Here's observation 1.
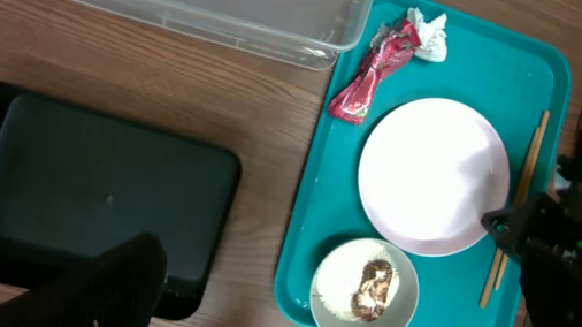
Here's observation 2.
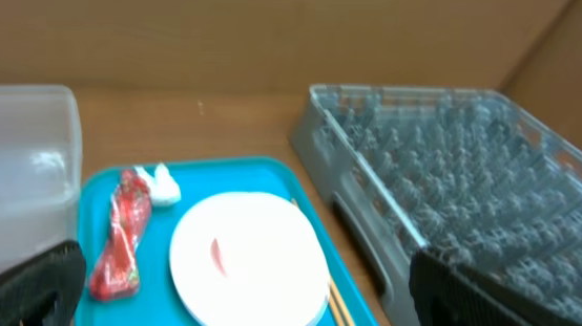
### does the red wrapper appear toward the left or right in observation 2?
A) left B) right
A

